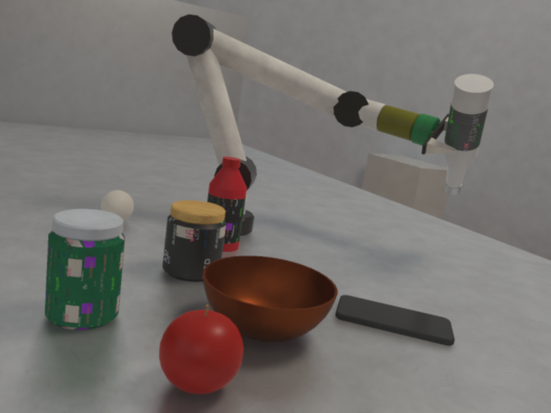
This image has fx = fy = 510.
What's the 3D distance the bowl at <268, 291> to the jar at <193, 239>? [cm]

12.5 centimeters.

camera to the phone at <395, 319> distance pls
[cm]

66.5 centimeters.

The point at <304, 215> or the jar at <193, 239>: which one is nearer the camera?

The jar at <193, 239>.

